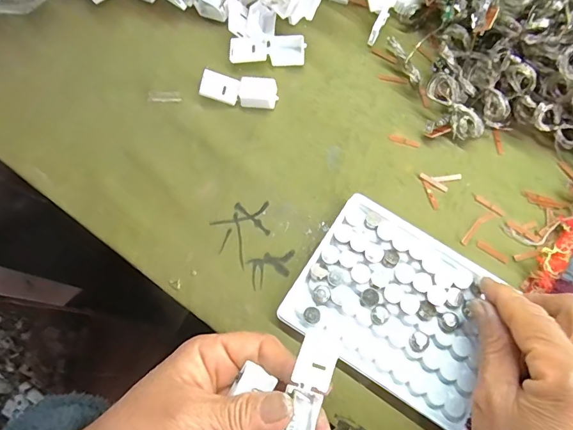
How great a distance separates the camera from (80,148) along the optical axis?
0.304 m

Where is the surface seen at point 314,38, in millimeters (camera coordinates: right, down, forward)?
(22, -138, 328)

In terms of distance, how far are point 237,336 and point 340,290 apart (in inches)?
2.69

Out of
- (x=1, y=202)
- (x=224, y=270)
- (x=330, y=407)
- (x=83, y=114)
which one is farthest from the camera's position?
(x=1, y=202)

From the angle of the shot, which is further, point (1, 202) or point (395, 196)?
point (1, 202)

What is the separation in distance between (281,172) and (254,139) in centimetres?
3.4

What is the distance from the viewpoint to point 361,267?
262 millimetres

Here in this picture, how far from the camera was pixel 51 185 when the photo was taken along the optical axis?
295mm

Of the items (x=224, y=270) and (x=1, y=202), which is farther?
(x=1, y=202)

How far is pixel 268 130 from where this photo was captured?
0.306 m

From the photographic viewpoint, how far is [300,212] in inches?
11.36

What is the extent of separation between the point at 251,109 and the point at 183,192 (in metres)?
0.078

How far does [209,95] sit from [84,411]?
216 millimetres

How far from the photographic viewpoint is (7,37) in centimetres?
33.3

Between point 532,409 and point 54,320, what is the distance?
0.879m

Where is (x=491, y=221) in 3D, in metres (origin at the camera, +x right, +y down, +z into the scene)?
(0.139, 0.005, 0.281)

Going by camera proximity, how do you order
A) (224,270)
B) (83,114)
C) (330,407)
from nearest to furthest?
(330,407)
(224,270)
(83,114)

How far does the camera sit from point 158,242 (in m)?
0.286

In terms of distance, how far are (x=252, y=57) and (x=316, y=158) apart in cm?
9.2

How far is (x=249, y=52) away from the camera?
316 millimetres

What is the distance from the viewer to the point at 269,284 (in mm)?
275

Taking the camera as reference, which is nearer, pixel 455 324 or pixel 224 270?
pixel 455 324

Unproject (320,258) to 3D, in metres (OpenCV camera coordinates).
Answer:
(0.022, 0.028, 0.268)
